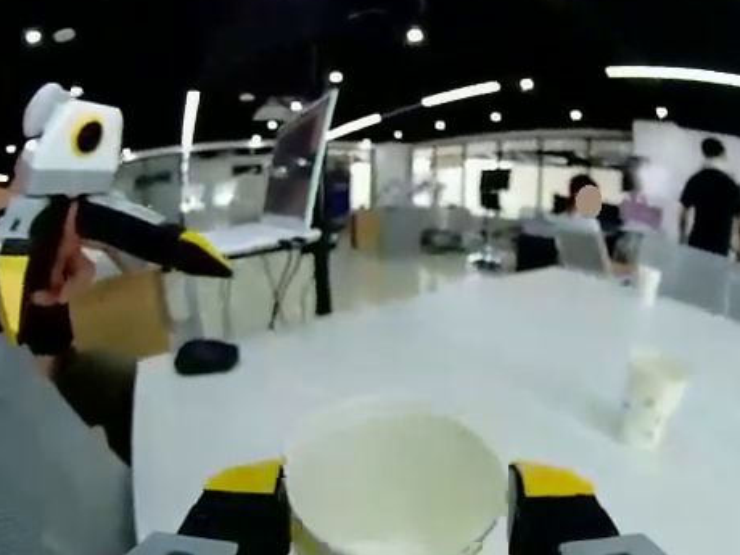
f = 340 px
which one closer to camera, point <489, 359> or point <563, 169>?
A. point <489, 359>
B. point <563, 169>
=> A. point <489, 359>
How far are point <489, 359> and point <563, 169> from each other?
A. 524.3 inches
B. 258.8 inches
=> B. 258.8 inches
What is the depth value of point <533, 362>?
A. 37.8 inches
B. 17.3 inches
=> B. 17.3 inches
